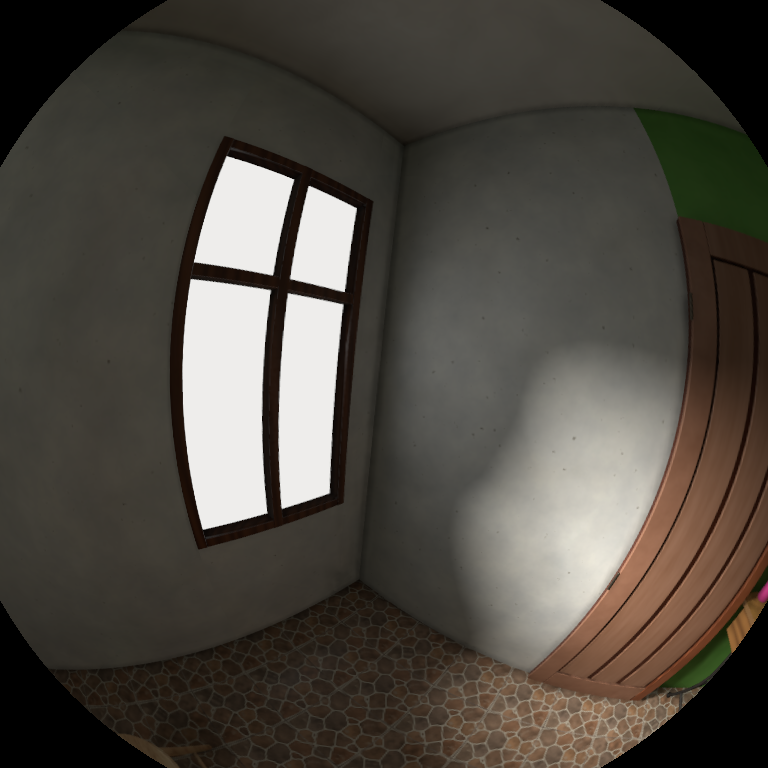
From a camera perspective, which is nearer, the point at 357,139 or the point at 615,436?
the point at 615,436

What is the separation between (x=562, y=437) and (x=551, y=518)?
0.953ft

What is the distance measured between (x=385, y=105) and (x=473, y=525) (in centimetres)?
187.7

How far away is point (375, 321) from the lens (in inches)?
44.90

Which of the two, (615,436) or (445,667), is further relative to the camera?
(445,667)

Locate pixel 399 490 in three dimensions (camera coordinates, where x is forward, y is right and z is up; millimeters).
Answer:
(1148, 71, -487)

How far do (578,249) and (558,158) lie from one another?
41.4cm

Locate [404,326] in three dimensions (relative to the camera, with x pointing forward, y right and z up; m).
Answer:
(1.107, 0.087, 0.244)

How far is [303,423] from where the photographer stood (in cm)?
101.8

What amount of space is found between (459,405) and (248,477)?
0.831 metres

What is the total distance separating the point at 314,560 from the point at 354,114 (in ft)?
7.096

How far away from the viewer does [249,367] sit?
2.674 ft

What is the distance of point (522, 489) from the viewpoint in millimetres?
782

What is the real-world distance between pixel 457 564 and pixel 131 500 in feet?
4.086

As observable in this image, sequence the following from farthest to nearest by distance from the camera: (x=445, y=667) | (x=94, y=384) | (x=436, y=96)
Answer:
1. (x=445, y=667)
2. (x=436, y=96)
3. (x=94, y=384)

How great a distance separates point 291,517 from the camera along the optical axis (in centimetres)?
95.1

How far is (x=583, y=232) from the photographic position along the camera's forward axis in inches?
23.43

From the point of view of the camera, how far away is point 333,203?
0.917 m

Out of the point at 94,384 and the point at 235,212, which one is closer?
the point at 94,384

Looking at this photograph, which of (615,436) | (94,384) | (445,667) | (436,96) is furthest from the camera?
(445,667)

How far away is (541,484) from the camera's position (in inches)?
29.02

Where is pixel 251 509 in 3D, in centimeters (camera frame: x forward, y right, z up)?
(87.4, -52.1, -49.3)

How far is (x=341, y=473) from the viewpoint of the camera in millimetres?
1127
